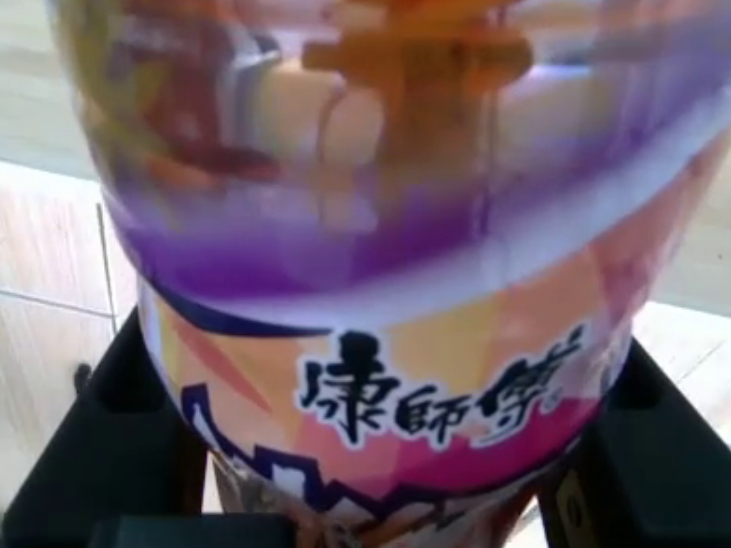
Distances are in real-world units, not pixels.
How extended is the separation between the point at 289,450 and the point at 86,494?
0.025 metres

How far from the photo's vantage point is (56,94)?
0.445m

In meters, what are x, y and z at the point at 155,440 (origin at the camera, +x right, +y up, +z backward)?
(-0.027, -0.021, -0.077)

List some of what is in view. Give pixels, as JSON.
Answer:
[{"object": "container", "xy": [429, 196]}]

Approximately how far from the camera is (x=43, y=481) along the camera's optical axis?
0.070 metres

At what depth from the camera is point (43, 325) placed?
1.621ft

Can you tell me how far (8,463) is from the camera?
28.78 inches

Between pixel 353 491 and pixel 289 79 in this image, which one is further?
pixel 353 491

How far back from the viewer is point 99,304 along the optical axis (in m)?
0.461

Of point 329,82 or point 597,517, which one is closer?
point 329,82

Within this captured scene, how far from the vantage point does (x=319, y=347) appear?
0.198ft

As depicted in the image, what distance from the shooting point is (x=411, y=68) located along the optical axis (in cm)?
4.8

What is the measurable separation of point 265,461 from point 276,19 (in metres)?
0.049

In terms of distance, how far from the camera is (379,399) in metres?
0.063

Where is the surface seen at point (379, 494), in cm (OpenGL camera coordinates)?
(0.1, -2.5, -7.2)
